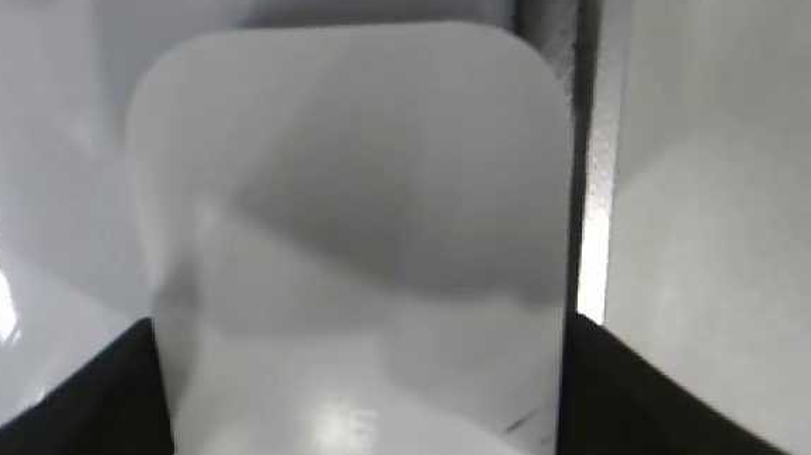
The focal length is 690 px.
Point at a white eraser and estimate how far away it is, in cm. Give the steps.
Pixel: (354, 311)
Edge pixels: (159, 299), (561, 299)
Apparent size = 561 - 159 = 402 px
Physical size ≈ 6.0 cm
Distance from the camera = focal length · physical size / apparent size = 690 · 6.0 / 402 = 10.3 cm
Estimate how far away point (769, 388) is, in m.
0.156
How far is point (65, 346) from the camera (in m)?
0.148
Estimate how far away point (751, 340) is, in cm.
15.1
